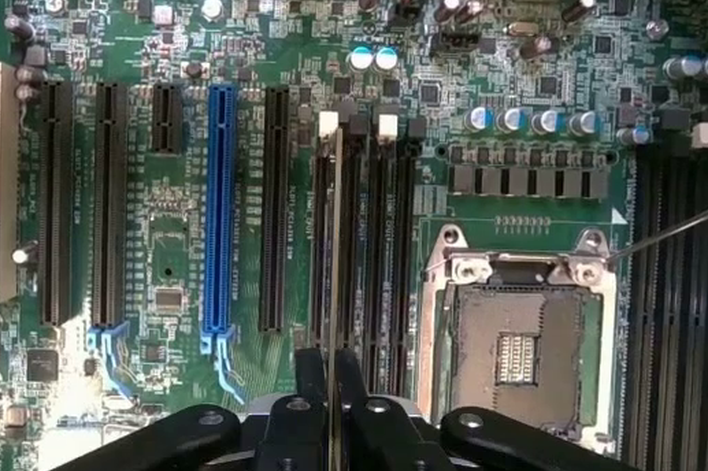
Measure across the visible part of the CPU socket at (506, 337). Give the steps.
Real size ≈ 7.7 cm
Opposite edges: (419, 335), (614, 341)
Apparent size = √((614 − 419)² + (341 − 335)²) = 195 px
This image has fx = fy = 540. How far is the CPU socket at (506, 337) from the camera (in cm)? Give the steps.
Distance from the camera = focal length × real size / apparent size = 540 × 7.7 / 195 = 21.3 cm
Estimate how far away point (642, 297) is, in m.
0.208
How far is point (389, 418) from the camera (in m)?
0.103
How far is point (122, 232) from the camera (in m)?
0.201
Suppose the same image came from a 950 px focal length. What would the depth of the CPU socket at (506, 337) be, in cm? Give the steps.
Distance from the camera = focal length × real size / apparent size = 950 × 7.7 / 195 = 37.5 cm
